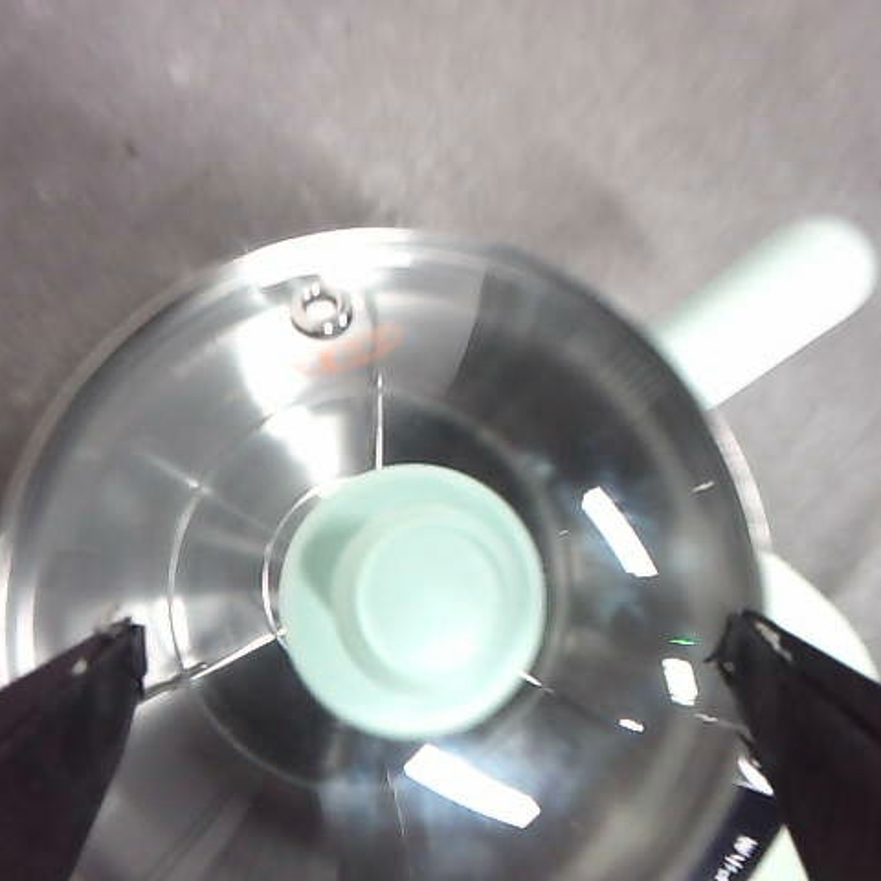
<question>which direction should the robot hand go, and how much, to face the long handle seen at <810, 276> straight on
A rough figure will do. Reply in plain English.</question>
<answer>The gripper is lined up with the long handle seen at <810, 276> once it moves 4 inches right and 1 inch up.</answer>
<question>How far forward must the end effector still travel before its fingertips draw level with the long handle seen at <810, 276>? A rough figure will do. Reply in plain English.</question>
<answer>Looking down the gripper's axis, the fingertips are behind the long handle seen at <810, 276> by 5 inches.</answer>
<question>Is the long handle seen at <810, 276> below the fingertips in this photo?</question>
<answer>No.</answer>
